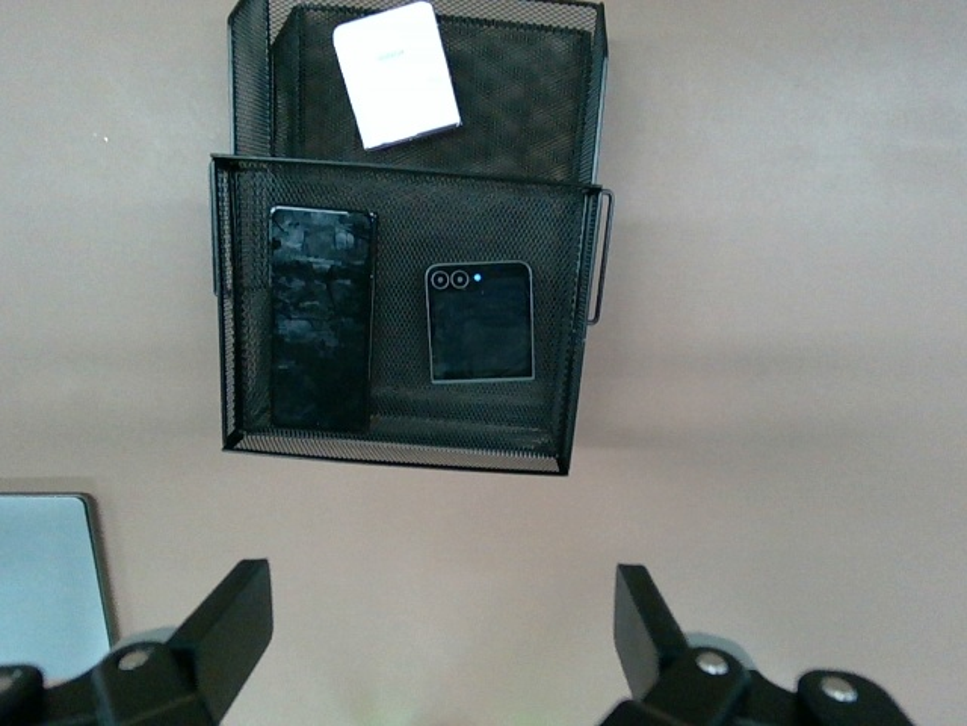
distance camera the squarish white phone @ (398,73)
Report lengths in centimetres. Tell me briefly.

The distance from the camera to the squarish white phone @ (398,73) is 44.8 cm.

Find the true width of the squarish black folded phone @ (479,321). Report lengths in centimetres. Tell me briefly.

Edge to edge, the squarish black folded phone @ (479,321) spans 7.1 cm.

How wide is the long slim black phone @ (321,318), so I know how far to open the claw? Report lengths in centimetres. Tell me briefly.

In reality, the long slim black phone @ (321,318) is 7.1 cm wide.

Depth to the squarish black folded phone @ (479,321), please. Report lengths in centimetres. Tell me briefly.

The camera is separated from the squarish black folded phone @ (479,321) by 39.7 cm.

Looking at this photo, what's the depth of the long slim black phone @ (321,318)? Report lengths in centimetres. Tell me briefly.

Measured from the camera, the long slim black phone @ (321,318) is 41.2 cm away.

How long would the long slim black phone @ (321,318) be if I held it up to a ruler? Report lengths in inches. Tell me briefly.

Measured along its longest side, the long slim black phone @ (321,318) is about 6.2 in.

